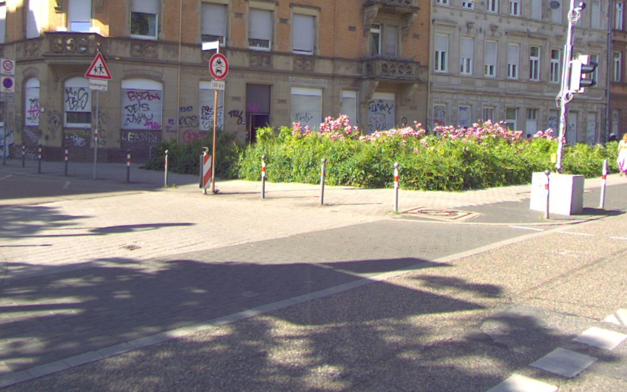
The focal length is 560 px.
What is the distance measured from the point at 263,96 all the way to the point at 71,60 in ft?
28.6

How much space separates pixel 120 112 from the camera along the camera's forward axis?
21.4 m

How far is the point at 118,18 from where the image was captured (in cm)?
2087

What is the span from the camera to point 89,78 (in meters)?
14.6

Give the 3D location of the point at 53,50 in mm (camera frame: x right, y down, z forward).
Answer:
(-10001, -5341, 19932)

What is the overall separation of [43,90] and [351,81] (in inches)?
560

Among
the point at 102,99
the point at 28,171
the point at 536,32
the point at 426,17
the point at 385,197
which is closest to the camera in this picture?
the point at 385,197

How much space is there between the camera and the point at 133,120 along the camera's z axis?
21.9 meters

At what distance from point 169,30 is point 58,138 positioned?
6.24m

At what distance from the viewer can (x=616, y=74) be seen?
1514 inches

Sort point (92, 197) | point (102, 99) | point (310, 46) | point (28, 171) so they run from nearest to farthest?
point (92, 197)
point (28, 171)
point (102, 99)
point (310, 46)

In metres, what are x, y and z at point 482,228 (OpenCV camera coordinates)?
(2.63, 0.47, 9.44)

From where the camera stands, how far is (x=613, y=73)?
3814 centimetres

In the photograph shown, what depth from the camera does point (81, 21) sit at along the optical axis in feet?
69.1

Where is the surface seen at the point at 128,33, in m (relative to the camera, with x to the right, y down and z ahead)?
(-7.41, -6.26, 21.16)

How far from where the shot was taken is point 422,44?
1159 inches

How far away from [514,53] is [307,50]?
1399cm

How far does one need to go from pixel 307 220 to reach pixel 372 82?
61.4 ft

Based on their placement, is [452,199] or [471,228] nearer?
[471,228]

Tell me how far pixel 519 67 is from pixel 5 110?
91.9 feet

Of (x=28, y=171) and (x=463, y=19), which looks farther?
(x=463, y=19)

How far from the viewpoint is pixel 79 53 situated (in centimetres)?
1996

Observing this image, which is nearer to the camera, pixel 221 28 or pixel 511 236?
pixel 511 236
